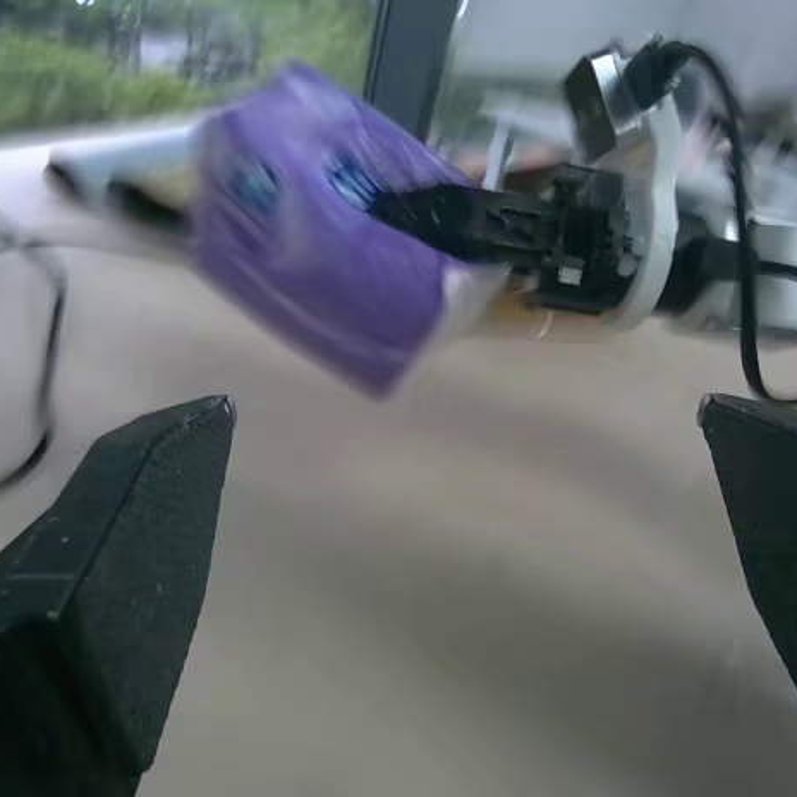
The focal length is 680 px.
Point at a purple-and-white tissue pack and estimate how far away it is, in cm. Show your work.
Position in the image: (298, 153)
Edge pixels: (266, 323), (405, 131)
Size in the image = sqrt((405 - 266)**2 + (323 - 131)**2) = 237 px
Real size ~ 10.3 cm
Distance = focal length * real size / size in the image = 680 * 10.3 / 237 = 29.6 cm
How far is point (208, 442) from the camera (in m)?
0.091
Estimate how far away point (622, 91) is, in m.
0.261
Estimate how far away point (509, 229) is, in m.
0.274
